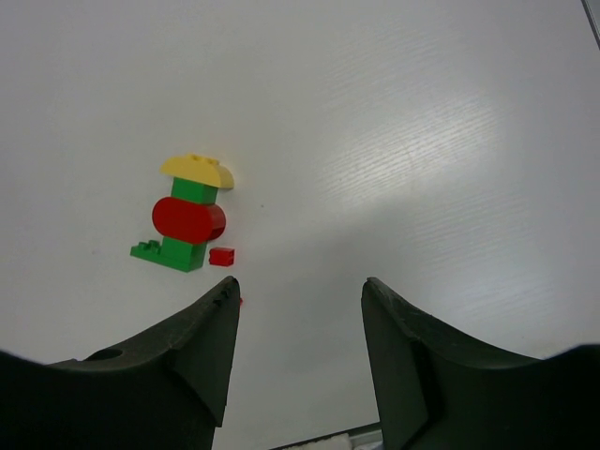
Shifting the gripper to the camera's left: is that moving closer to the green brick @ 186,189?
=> yes
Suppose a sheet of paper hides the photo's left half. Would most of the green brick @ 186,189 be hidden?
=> yes
